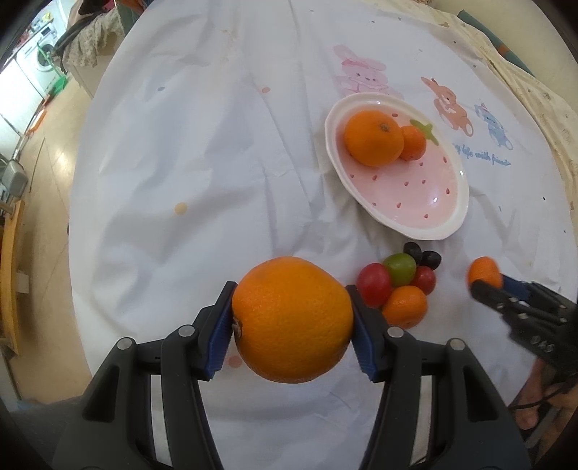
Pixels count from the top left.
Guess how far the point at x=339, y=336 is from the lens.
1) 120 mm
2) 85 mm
2
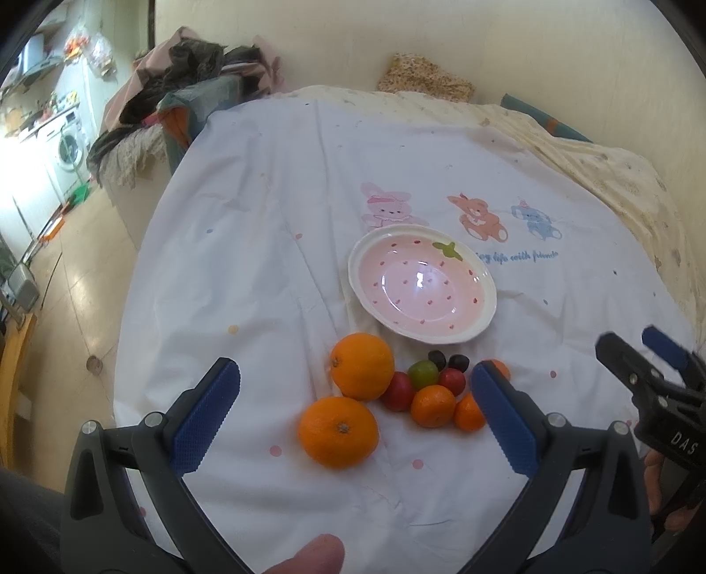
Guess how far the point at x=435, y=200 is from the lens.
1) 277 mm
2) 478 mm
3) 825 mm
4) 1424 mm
2
